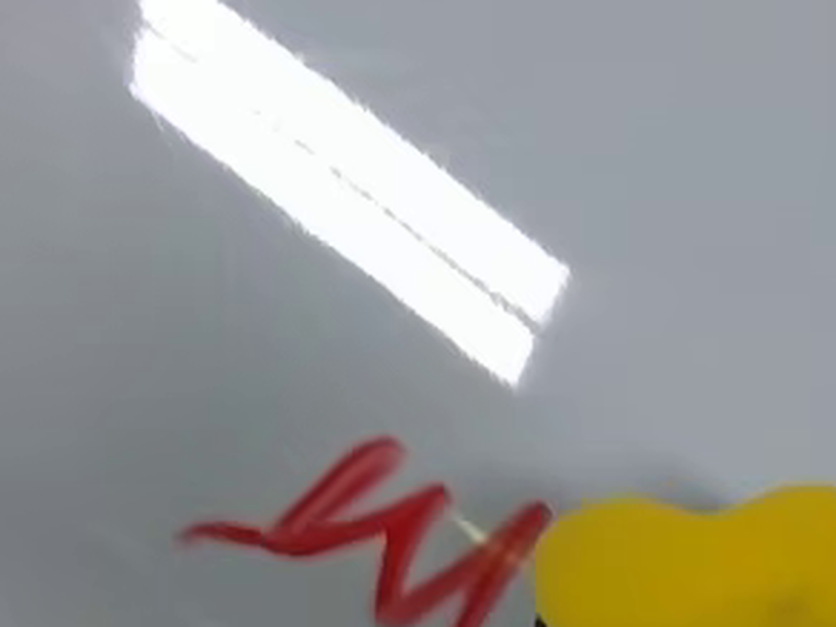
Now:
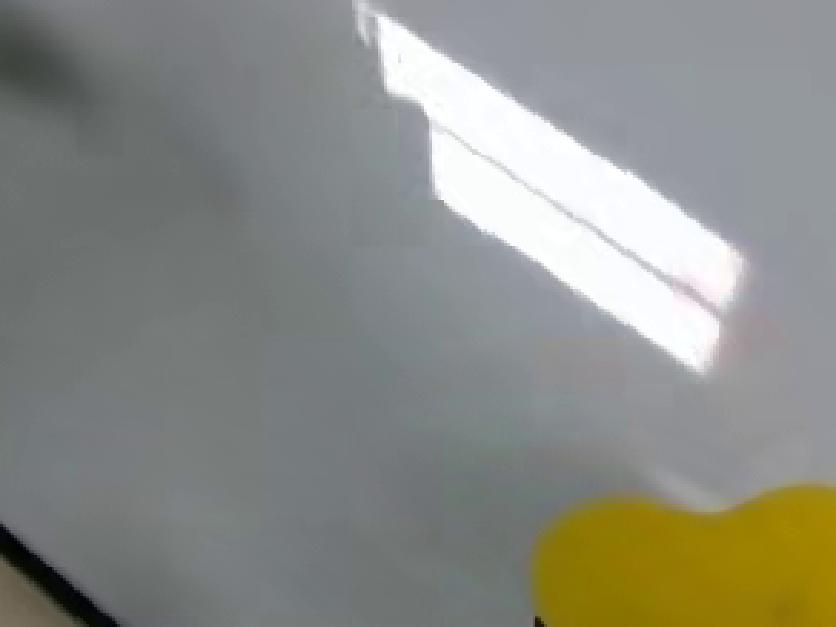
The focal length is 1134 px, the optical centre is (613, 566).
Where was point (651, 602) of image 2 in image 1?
moved
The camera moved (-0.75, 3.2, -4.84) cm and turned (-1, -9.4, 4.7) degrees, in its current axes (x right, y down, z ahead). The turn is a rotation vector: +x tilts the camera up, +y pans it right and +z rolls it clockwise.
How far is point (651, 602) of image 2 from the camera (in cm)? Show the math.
Match in image 1: it moved, so can't triangulate
Depth ~ 9.7 cm
